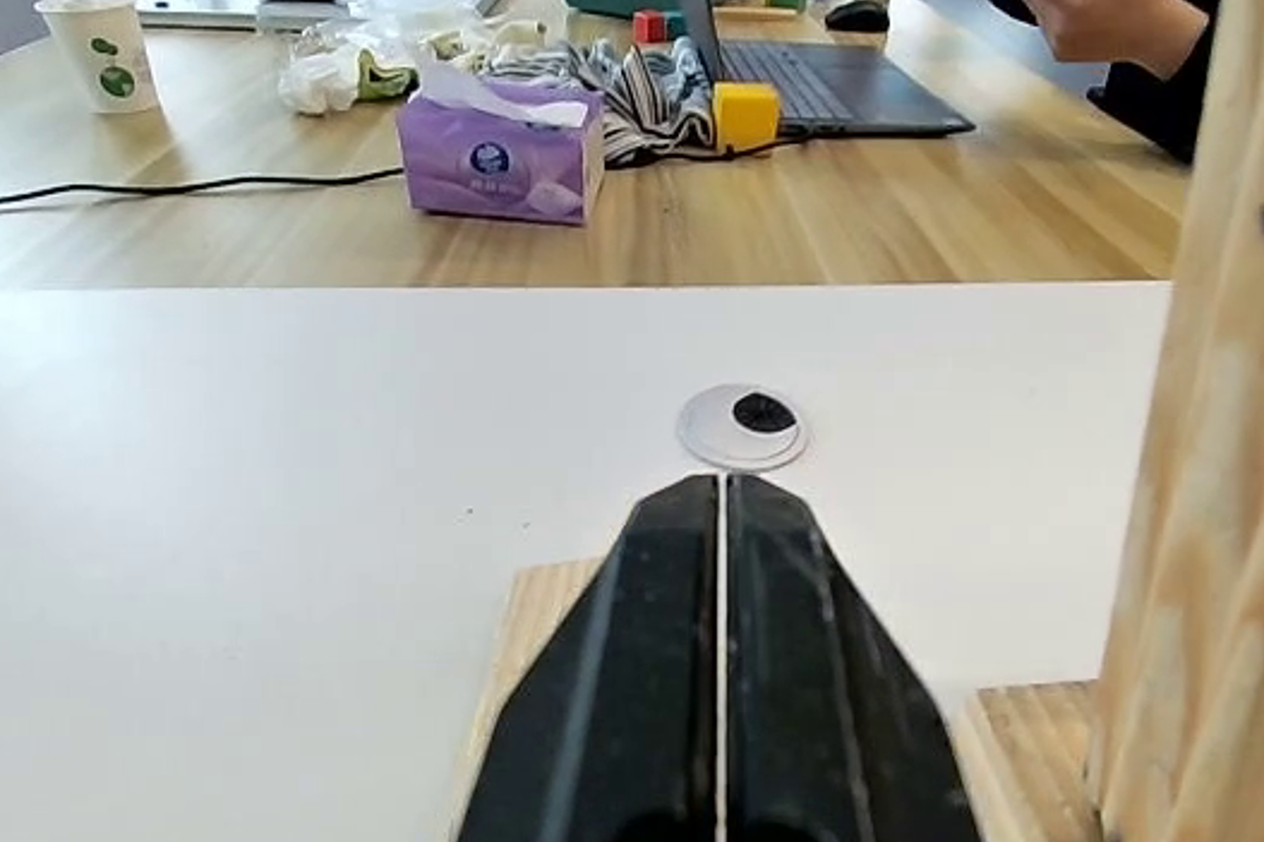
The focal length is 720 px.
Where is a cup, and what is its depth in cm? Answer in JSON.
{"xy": [94, 25], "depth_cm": 54.4}
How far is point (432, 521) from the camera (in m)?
0.262
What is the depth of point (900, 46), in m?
0.840
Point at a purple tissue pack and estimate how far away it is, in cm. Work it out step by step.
Location: (473, 161)
Edge pixels: (494, 218), (507, 81)
Size in pixels = √((507 − 494)² + (218 − 81)²) = 138 px
True size ≈ 8.6 cm
Distance = focal length × true size ÷ size in pixels = 720 × 8.6 ÷ 138 = 44.9 cm
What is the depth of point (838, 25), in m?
0.891
